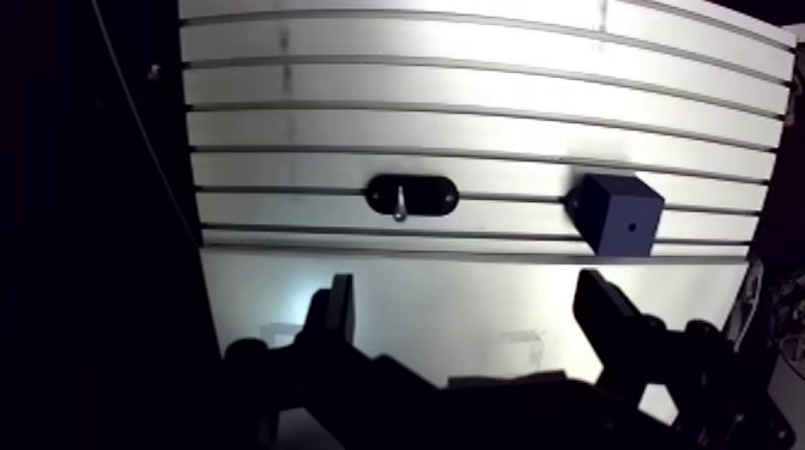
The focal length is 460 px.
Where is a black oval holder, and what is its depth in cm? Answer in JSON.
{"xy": [412, 195], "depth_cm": 50.8}
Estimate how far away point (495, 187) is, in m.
0.518
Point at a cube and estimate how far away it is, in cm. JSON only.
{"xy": [617, 213], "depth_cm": 45.3}
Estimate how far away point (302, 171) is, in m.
0.514
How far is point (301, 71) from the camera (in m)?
0.464
